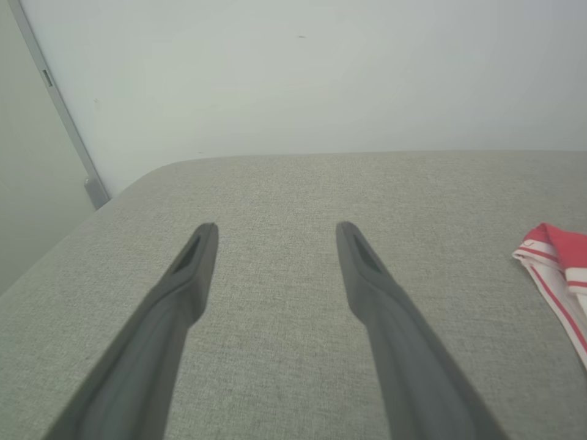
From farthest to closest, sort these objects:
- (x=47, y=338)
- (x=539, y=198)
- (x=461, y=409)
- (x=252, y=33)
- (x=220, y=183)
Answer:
1. (x=252, y=33)
2. (x=220, y=183)
3. (x=539, y=198)
4. (x=47, y=338)
5. (x=461, y=409)

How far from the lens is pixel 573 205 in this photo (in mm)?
289

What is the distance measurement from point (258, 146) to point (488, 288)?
1.902 feet

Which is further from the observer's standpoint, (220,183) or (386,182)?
(220,183)

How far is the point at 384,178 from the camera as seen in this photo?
1.233ft

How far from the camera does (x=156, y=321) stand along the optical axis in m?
0.069

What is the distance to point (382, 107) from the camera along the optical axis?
60.4cm

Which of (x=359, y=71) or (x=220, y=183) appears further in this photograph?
(x=359, y=71)

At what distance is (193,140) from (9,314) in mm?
541

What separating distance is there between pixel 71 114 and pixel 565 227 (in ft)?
3.240

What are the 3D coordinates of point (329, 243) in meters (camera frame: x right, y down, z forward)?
(0.034, 0.022, 0.282)

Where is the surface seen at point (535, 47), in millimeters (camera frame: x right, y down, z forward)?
(428, -305, 501)

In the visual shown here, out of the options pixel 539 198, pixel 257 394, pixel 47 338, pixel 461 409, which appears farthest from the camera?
pixel 539 198

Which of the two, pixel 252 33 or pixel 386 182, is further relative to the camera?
pixel 252 33

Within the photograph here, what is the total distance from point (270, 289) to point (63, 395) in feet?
0.533

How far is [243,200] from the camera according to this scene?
36.7 cm

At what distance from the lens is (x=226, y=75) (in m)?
0.619

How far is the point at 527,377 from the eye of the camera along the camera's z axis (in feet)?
0.576

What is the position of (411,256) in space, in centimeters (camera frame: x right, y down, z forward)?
(10.1, 3.2, 25.6)

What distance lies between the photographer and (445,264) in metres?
0.245

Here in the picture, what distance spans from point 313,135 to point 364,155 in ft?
0.758

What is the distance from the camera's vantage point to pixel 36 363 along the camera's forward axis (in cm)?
22.0

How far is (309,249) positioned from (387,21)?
18.74 inches
